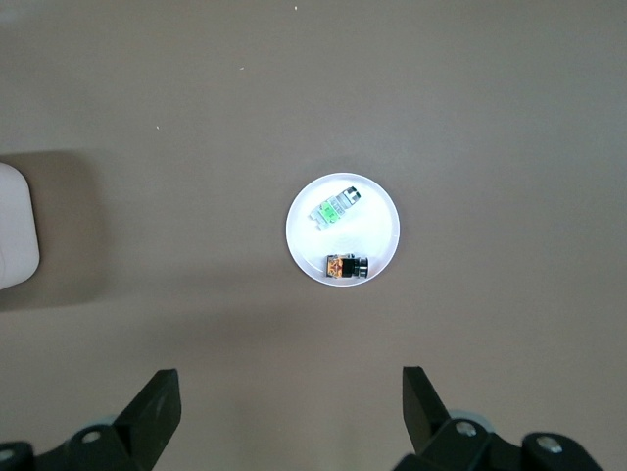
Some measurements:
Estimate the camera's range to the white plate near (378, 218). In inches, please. 24.7 inches.
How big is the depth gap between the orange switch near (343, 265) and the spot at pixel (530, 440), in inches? 20.1 inches.
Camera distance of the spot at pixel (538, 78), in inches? 24.2 inches.
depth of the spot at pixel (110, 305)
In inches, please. 25.1 inches.
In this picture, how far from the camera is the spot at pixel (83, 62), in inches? 23.8 inches.
